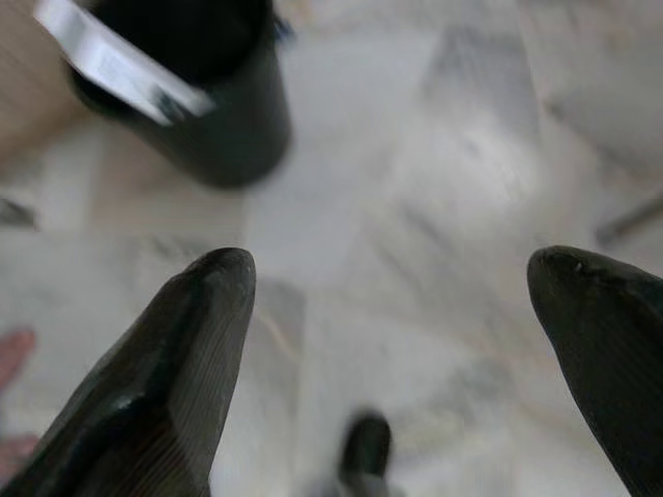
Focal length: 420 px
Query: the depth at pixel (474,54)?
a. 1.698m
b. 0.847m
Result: b
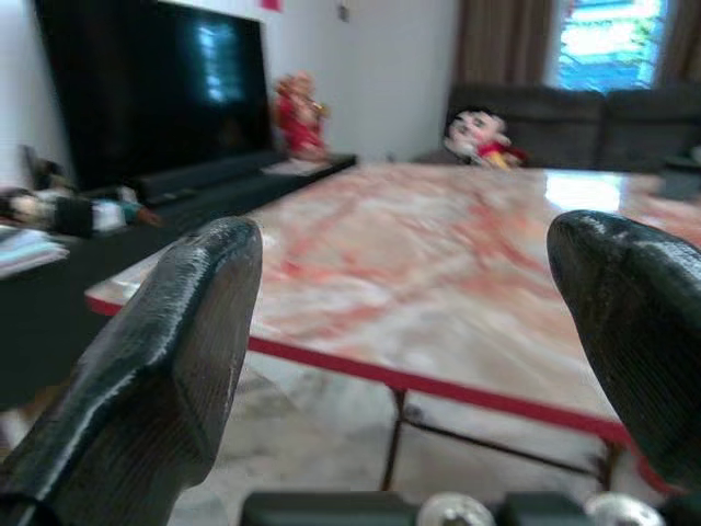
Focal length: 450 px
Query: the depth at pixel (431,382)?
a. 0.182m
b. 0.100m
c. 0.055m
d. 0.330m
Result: d
